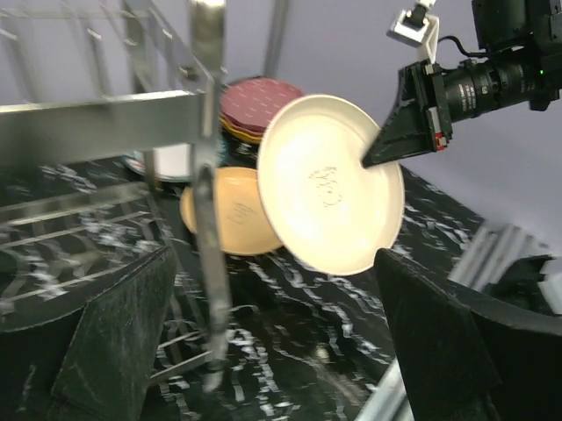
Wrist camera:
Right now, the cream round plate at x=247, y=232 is 17 inches from the gripper tips.
